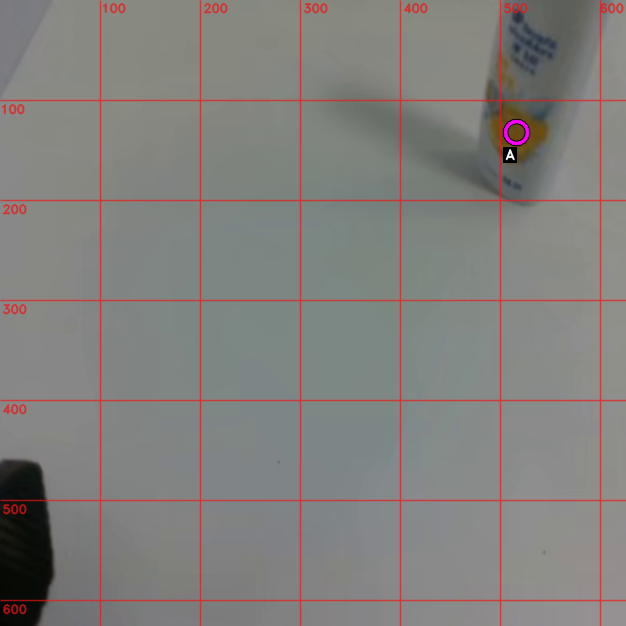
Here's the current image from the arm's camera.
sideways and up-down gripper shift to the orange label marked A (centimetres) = 11.8 to the right, 1.6 up
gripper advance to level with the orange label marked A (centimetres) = 32.3
